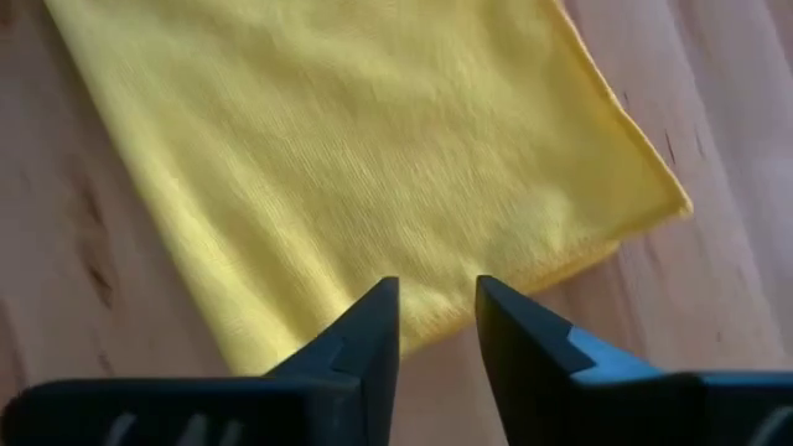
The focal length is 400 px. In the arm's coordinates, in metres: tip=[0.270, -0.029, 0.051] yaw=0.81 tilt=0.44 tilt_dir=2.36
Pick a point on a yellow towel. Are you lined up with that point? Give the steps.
Yellow towel: at (364, 140)
Going straight down, the gripper lands at: (425, 279)
Error right in the image ≈ -0.026 m
Error up in the image ≈ 0.059 m
Image right, in the arm's axes = (cos(yaw), sin(yaw)) = (cos(0.81), sin(0.81)) = (0.689, 0.724)
Image up, in the arm's axes = (-sin(yaw), cos(yaw)) = (-0.724, 0.689)
Move = error right × image right + error up × image up = -0.026 × (0.689, 0.724) + 0.059 × (-0.724, 0.689) = (-0.061, 0.022) m
Target = tip + move = (0.270, -0.029) + (-0.061, 0.022) = (0.209, -0.007) m
Length of the move = √((-0.061)² + 0.022²) = 0.065 m
Lined up (within 0.02 m)? 0.065 ≥ 0.02, so no
